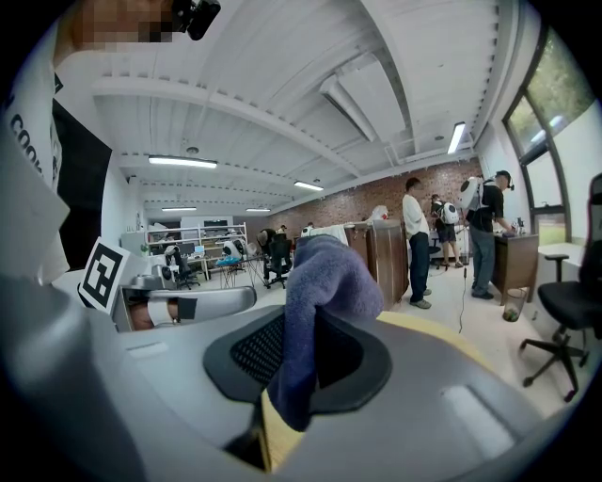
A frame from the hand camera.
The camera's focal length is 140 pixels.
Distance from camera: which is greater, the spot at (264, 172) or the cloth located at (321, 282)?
The spot at (264, 172).
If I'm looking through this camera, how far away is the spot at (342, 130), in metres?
2.173 metres.
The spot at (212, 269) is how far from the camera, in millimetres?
4208 millimetres.
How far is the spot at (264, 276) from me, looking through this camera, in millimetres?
3116 millimetres.
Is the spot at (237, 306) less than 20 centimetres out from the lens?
Yes.
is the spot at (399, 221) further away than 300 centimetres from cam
No.
